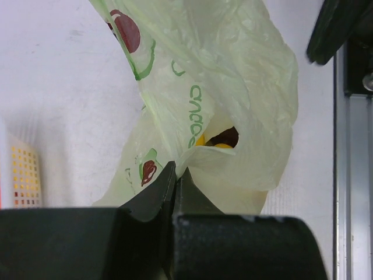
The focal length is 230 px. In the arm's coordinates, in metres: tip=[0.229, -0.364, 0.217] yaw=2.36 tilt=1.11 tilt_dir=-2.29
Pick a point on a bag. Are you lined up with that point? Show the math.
Bag: at (239, 87)
Where the gripper would land if lowered straight down: (202, 183)
Error right in the picture ≈ 0.042 m
Error up in the picture ≈ 0.053 m
Picture right, in the arm's axes = (cos(yaw), sin(yaw)) = (cos(2.36), sin(2.36)) = (-0.710, 0.704)
Picture up, in the arm's axes = (-sin(yaw), cos(yaw)) = (-0.704, -0.710)
Move = error right × picture right + error up × picture up = 0.042 × (-0.710, 0.704) + 0.053 × (-0.704, -0.710) = (-0.067, -0.008) m
Target = tip + move = (0.229, -0.364) + (-0.067, -0.008) = (0.162, -0.372) m
Length of the move = √((-0.067)² + (-0.008)²) = 0.067 m
Lined up (within 0.02 m)? 0.067 ≥ 0.02, so no
